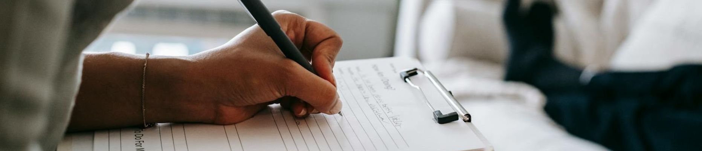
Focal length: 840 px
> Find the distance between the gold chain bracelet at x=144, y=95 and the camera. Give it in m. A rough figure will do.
Roughly 0.67 meters
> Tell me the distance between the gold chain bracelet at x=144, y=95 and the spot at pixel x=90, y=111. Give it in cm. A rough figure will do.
Roughly 4 centimeters
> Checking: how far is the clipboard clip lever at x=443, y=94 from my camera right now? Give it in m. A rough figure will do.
Roughly 0.75 meters
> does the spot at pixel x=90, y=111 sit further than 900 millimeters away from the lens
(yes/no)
No
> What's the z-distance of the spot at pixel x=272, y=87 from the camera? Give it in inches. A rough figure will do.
Roughly 27 inches
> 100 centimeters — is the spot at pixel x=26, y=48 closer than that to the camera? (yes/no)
Yes
